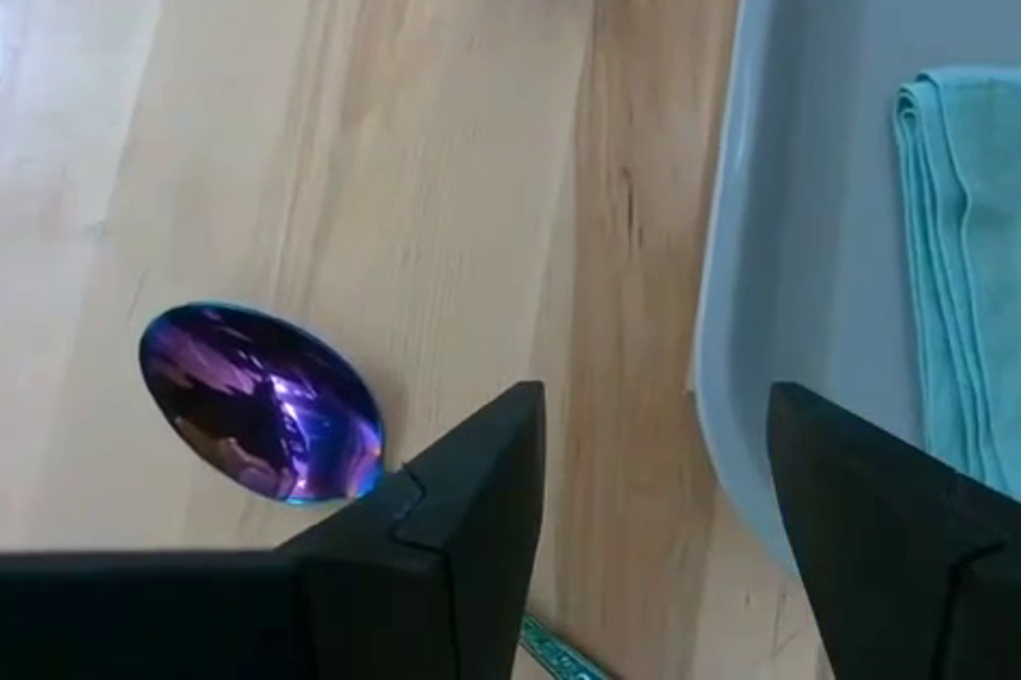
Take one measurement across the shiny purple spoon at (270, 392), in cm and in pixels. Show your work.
Real size ≈ 4.1 cm
Edge pixels: (218, 470), (309, 334)
Apparent size = √((309 − 218)² + (470 − 334)²) = 164 px
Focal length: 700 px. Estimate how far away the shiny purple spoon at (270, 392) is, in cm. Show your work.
Distance from the camera = focal length × real size ÷ apparent size = 700 × 4.1 ÷ 164 = 17.5 cm
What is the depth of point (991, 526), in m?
0.063
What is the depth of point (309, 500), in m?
0.182
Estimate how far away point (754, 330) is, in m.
0.178
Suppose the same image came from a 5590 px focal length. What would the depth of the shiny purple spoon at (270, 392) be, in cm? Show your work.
Distance from the camera = focal length × real size ÷ apparent size = 5590 × 4.1 ÷ 164 = 139.7 cm
